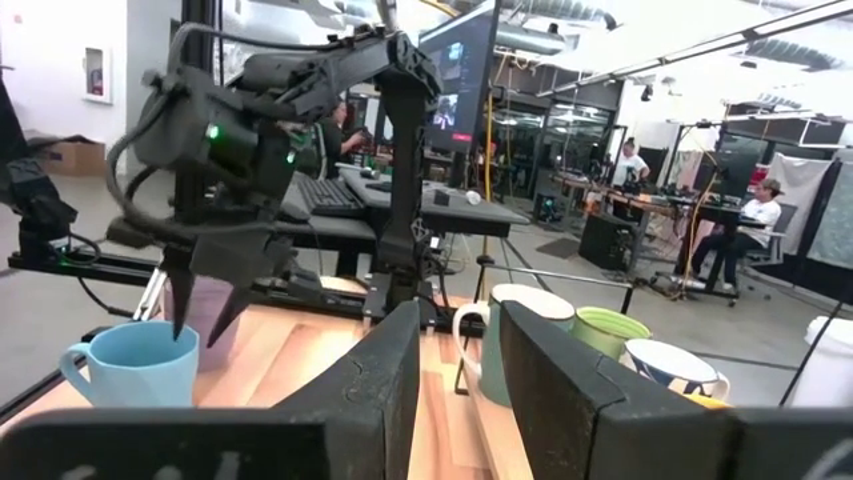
distance gripper fingertips→the green mug seen at (489, 368) (millimetres)? -> 425 mm
